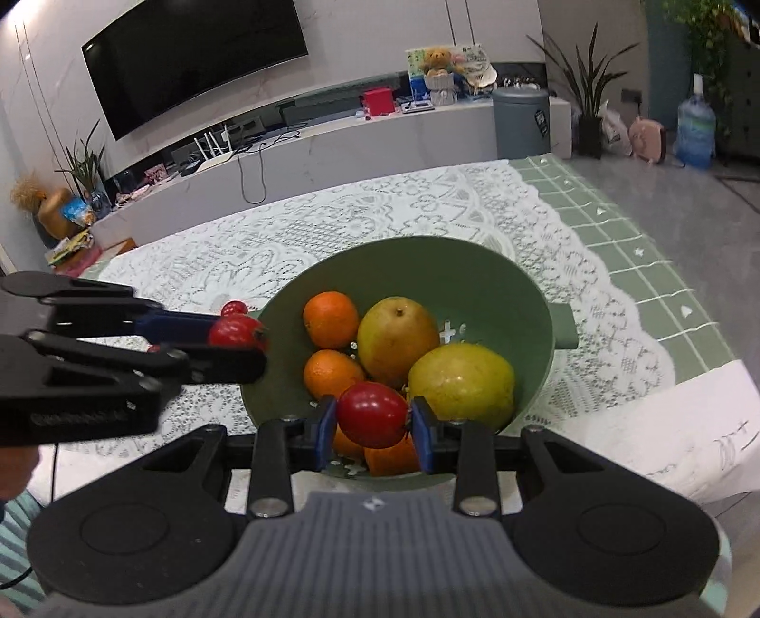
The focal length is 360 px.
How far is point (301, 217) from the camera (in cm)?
54.9
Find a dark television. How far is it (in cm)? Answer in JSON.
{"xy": [165, 52], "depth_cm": 117.1}
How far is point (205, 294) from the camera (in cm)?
44.6
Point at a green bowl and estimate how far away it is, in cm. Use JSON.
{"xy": [479, 294], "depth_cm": 26.5}
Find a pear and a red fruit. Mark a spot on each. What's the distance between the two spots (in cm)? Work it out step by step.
Pear: at (397, 333), depth ≈ 23.5 cm
Red fruit: at (370, 410), depth ≈ 13.4 cm
Gap across the image ≈ 3.1 cm
Depth gap = 23.5 - 13.4 = 10.1 cm
Straight-line distance = sqrt(gap across the image^2 + depth gap^2) = sqrt(3.1^2 + 10.1^2) = 10.6 cm
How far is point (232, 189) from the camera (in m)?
1.597
